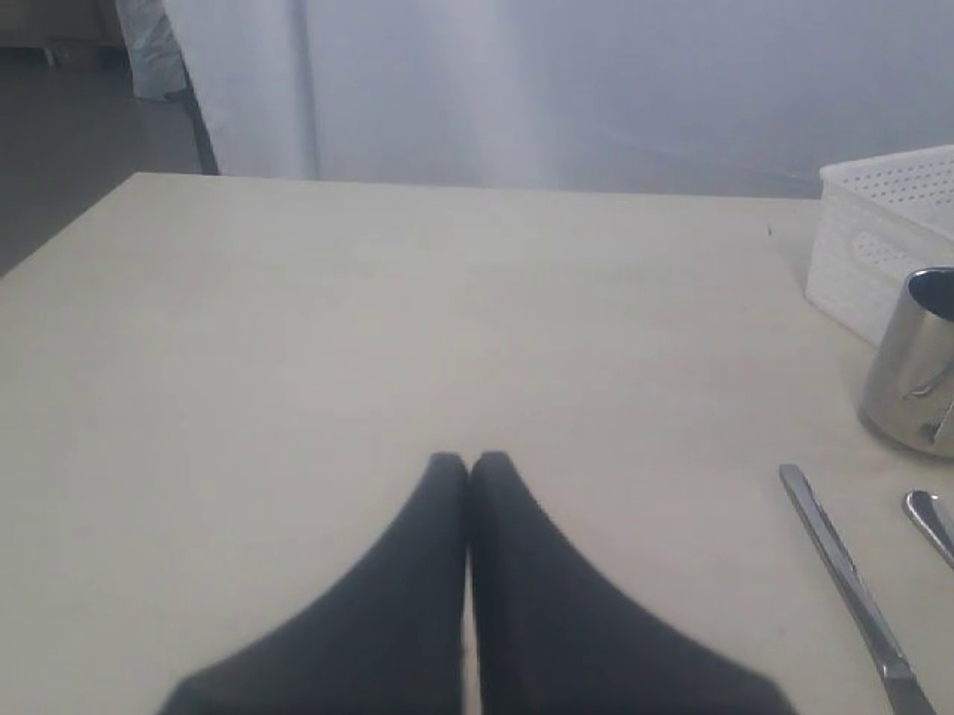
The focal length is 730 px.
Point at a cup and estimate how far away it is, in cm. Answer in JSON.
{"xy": [913, 365], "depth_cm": 36.0}
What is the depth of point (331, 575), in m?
0.315
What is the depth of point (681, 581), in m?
0.314
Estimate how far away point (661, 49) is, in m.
0.866
